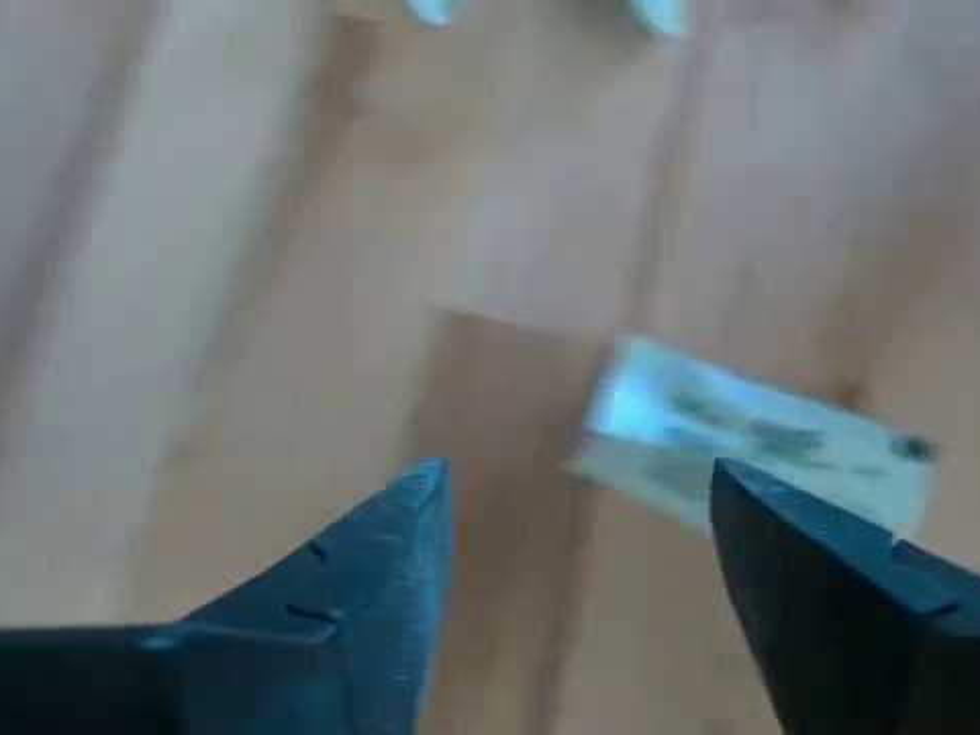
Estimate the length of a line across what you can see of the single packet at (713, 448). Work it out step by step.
Actual size ≈ 6.7 cm
Edge pixels: (589, 404), (919, 522)
Size in pixels = √((919 - 589)² + (522 - 404)²) = 350 px
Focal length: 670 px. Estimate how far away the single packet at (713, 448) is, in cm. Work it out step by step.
Distance from the camera = focal length · actual size / size in pixels = 670 · 6.7 / 350 = 12.8 cm
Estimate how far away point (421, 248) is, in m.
0.15
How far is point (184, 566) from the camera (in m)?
0.14
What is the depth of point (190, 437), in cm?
14.5
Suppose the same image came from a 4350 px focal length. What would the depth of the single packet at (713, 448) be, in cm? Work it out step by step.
Distance from the camera = focal length · actual size / size in pixels = 4350 · 6.7 / 350 = 83.3 cm
